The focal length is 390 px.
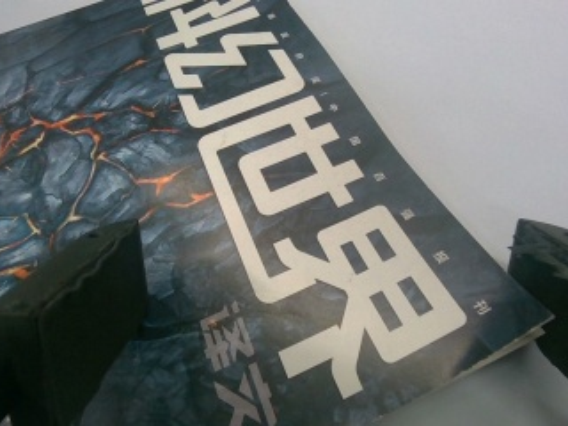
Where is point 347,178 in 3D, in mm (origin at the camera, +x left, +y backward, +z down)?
(-17, -102, -9)

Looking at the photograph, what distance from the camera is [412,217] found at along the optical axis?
0.280 ft

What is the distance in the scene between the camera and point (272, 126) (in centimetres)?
11.4

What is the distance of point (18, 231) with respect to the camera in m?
0.106

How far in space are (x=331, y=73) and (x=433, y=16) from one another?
0.057 metres

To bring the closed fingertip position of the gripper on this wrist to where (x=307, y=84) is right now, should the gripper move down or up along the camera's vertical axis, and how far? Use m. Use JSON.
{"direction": "up", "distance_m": 0.049}

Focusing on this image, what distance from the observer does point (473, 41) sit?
5.42 inches

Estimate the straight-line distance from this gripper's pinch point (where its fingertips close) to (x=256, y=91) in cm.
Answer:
5.2

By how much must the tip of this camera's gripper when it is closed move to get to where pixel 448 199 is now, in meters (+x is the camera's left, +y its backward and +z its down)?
(-0.038, 0.000, -0.012)

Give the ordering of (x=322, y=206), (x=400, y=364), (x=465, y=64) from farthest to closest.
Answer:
(x=465, y=64) > (x=322, y=206) > (x=400, y=364)

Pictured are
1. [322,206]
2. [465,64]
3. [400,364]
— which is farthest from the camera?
[465,64]

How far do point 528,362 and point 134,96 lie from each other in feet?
0.434

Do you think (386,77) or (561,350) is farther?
(386,77)

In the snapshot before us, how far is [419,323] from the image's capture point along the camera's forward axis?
73mm

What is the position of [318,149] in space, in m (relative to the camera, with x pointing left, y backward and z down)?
(-0.010, -0.108, -0.018)

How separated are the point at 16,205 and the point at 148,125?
44 mm

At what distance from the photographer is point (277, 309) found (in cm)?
7.8

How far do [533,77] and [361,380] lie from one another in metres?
0.119

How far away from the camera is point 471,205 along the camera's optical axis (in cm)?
11.1

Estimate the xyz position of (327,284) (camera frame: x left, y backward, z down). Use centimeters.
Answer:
(-0.9, -8.0, 1.5)

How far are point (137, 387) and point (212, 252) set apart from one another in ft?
0.100

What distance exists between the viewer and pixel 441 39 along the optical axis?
140 mm

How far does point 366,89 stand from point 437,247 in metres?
0.073

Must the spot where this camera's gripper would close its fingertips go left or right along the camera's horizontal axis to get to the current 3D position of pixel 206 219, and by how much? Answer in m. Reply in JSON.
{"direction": "left", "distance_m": 0.030}

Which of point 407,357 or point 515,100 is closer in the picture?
point 407,357

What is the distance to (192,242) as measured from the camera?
8.9 centimetres

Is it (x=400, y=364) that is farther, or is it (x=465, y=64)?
(x=465, y=64)
